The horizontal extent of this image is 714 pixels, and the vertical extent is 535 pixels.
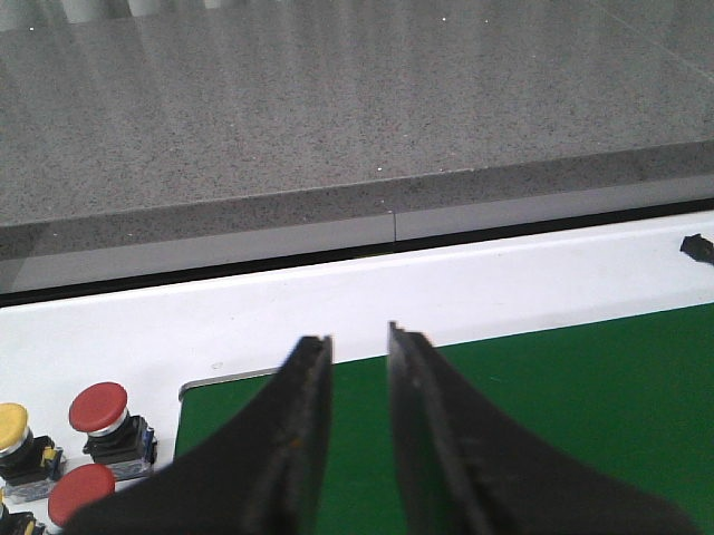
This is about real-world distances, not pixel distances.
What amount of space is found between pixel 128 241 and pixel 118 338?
9.2 cm

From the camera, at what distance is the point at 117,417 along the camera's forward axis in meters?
0.362

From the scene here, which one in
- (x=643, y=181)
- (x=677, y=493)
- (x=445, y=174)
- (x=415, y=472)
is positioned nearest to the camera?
(x=415, y=472)

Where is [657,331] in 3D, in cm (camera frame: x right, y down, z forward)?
(20.9, 6.2, 38.4)

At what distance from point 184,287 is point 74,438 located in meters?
0.173

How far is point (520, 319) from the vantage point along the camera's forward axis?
0.490m

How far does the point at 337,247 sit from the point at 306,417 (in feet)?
1.611

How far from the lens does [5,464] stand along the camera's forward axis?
36.4 cm

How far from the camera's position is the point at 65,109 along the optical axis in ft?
2.266

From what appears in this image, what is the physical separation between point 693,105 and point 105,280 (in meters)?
0.634

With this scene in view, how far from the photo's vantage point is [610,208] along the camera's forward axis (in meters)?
0.582

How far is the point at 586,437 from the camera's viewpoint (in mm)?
329

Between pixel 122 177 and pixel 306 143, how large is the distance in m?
0.188

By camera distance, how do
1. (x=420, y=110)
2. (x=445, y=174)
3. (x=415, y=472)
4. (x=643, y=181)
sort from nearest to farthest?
(x=415, y=472)
(x=445, y=174)
(x=643, y=181)
(x=420, y=110)

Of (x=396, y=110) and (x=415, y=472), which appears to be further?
(x=396, y=110)

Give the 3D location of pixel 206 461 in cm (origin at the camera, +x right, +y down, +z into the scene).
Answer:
(-1.9, 2.7, 6.8)

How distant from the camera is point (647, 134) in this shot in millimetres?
537

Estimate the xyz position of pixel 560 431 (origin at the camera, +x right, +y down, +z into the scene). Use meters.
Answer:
(0.122, 0.114, 0.333)

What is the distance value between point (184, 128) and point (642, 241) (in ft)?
1.657

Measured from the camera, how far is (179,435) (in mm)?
352

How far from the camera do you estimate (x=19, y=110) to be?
69.9cm

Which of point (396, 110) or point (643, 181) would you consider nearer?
point (643, 181)

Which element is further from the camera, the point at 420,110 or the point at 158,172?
the point at 420,110
